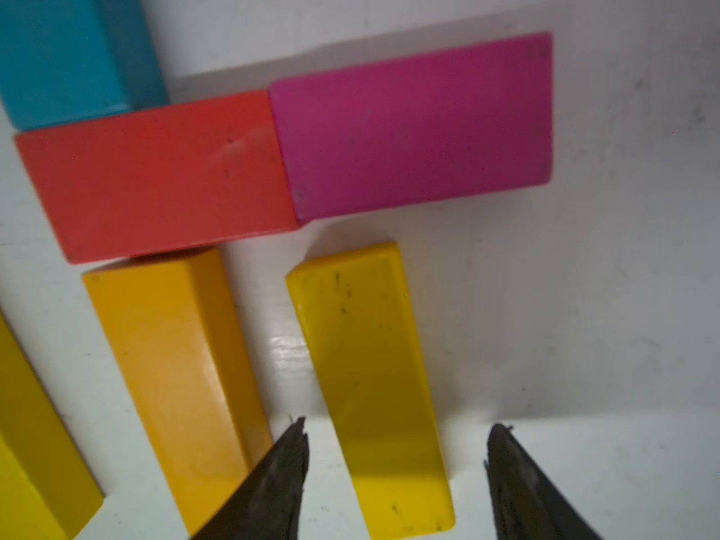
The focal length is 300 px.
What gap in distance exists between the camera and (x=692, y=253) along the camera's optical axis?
0.078 metres

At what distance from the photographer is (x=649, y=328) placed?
0.282 feet

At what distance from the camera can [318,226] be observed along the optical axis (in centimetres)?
8.8

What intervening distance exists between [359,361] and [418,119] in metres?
0.058

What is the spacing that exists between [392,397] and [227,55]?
9.3cm

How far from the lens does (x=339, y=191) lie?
7.0cm

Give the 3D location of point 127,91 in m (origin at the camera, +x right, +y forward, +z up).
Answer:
(-0.050, 0.070, 0.036)

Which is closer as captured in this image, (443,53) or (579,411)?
(443,53)

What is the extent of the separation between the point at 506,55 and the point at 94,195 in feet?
0.314

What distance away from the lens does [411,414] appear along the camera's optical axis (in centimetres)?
8.7

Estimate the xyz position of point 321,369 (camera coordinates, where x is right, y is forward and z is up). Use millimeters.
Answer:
(-10, 86, -26)

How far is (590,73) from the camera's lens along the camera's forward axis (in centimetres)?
6.9

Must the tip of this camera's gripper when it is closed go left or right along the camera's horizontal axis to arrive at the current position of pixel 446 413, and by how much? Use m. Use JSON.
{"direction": "right", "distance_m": 0.020}

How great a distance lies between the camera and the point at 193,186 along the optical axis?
73 millimetres

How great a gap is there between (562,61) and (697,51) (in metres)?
0.032

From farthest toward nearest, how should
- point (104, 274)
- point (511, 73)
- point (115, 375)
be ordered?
point (115, 375)
point (104, 274)
point (511, 73)

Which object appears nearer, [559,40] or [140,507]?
[559,40]

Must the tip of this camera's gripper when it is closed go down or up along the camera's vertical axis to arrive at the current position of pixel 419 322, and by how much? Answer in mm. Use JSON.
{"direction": "up", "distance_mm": 35}

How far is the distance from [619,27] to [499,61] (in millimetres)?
37

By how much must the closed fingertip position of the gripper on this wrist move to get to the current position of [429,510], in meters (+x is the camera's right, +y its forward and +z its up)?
(0.013, 0.001, -0.022)

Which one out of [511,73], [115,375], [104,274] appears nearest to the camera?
[511,73]

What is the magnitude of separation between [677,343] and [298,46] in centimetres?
13.6

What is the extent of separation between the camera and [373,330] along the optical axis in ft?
0.265

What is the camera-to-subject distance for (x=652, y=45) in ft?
0.218

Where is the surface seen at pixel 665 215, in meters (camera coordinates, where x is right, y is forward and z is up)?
(0.085, 0.076, 0.014)

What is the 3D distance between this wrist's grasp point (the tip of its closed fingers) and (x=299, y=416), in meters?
0.032

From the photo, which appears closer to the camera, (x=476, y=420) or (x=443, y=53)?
(x=443, y=53)
